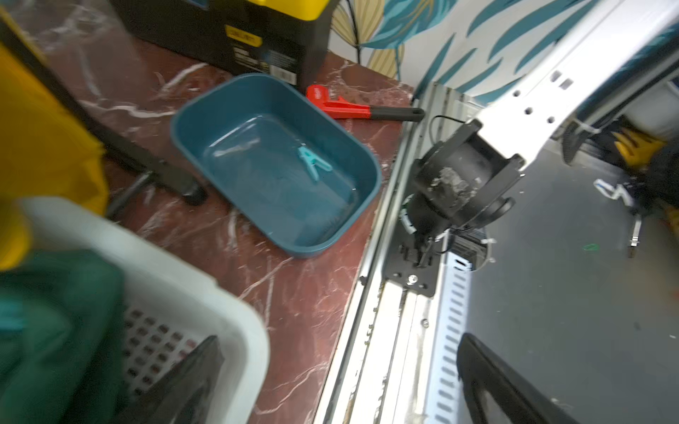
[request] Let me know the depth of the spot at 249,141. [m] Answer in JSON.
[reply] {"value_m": 0.358}
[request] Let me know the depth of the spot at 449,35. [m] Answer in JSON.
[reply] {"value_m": 0.432}
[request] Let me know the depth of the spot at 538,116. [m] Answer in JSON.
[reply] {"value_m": 0.205}
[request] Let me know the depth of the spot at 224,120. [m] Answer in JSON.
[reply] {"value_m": 0.341}
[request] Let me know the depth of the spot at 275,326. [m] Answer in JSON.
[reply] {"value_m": 0.265}
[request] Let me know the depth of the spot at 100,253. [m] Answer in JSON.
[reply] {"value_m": 0.182}
